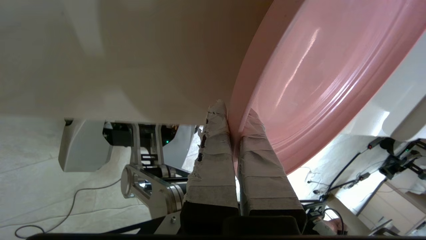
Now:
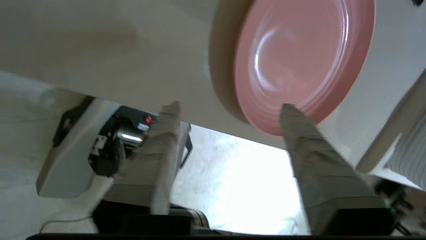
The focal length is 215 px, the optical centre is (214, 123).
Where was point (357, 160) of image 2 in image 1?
[395, 125]
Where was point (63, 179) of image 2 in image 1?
[82, 154]
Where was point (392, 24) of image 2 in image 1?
out of view
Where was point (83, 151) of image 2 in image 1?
[96, 128]
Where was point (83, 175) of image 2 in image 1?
[100, 149]
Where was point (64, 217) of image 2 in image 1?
[92, 185]
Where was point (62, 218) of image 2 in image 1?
[90, 185]
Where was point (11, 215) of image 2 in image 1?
[45, 187]
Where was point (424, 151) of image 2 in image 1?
out of view
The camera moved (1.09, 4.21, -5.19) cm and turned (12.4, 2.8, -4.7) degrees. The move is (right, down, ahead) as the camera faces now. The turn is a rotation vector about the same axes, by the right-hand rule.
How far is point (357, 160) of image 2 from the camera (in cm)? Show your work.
Match in image 1: (395, 125)
Lens distortion: small
Without the rotation = (395, 125) rotated by (-12.4, -2.8, 4.7) degrees = (381, 186)
Disparity in y = 186 - 160 = 26 px
Pixels from centre = 186 - 123 = 63 px
Depth = (focal length · move down - pixels from centre · move ahead) / disparity = (215 · 4.21 - 63 · (-5.19)) / 26 = (905.15 - (-326.97)) / 26 = 1232.12 / 26 = 47.4 cm
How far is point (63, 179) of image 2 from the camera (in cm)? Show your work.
Match in image 1: (82, 154)
Lens distortion: small
Without the rotation = (82, 154) rotated by (-12.4, -2.8, 4.7) degrees = (55, 193)
Disparity in y = 193 - 179 = 14 px
Pixels from centre = 193 - 123 = 70 px
Depth = (focal length · move down - pixels from centre · move ahead) / disparity = (215 · 4.21 - 70 · (-5.19)) / 14 = (905.15 - (-363.3)) / 14 = 1268.45 / 14 = 90.6 cm
